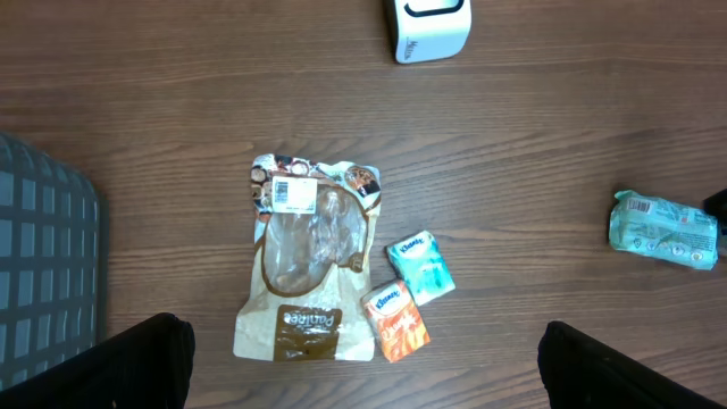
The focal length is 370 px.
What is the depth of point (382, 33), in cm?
48.1
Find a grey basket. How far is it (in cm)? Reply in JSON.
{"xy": [53, 233], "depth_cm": 31.1}
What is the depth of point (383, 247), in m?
0.442
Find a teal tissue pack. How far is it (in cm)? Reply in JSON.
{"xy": [660, 228], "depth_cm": 44.7}
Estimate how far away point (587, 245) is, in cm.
46.2
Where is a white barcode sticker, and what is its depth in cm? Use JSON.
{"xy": [293, 189], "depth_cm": 41.0}
